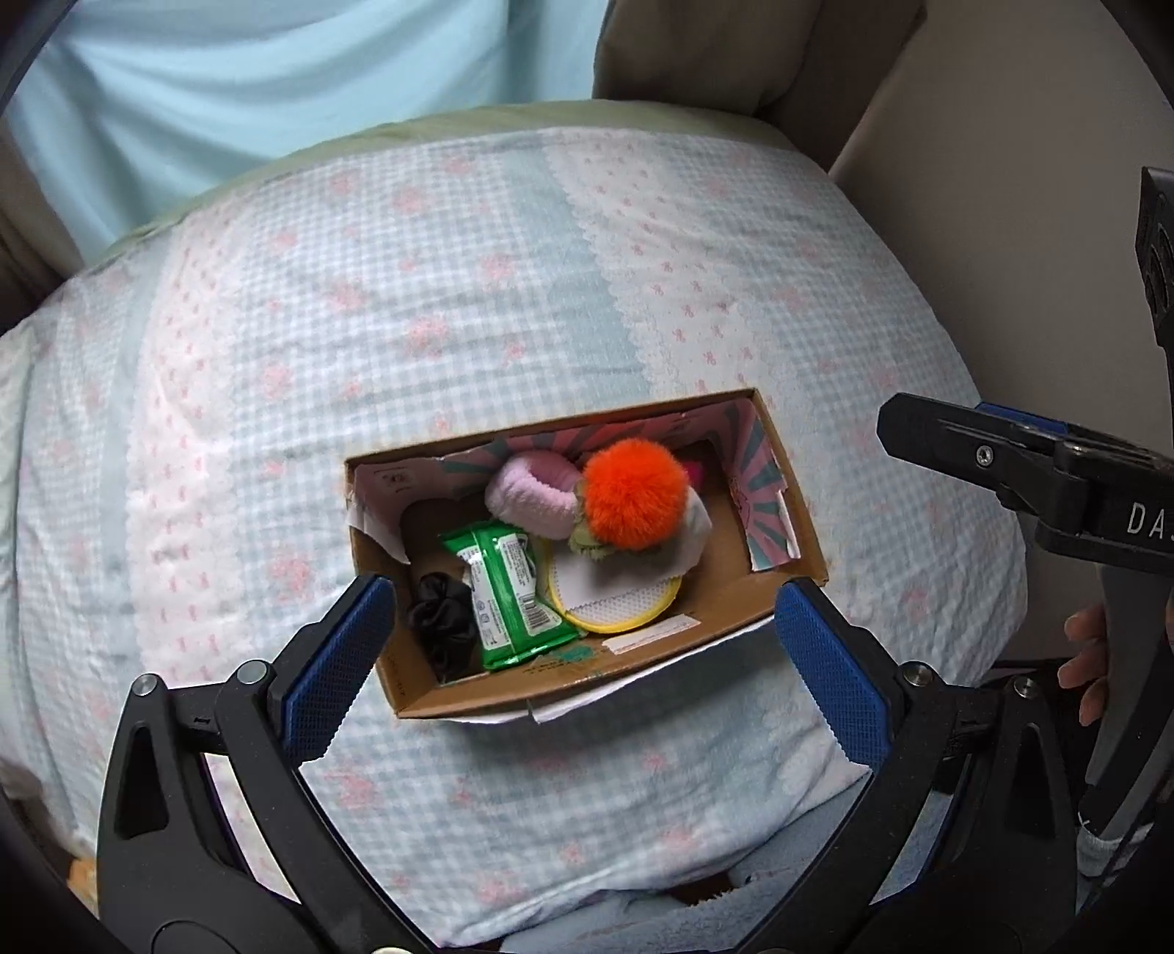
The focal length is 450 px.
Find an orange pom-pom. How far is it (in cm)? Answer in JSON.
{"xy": [633, 485], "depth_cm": 28.1}
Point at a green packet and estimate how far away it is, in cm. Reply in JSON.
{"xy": [519, 627], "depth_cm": 30.7}
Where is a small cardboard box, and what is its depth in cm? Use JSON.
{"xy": [405, 494], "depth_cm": 33.1}
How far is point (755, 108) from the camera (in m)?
0.670
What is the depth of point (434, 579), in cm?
31.2
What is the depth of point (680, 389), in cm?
44.1
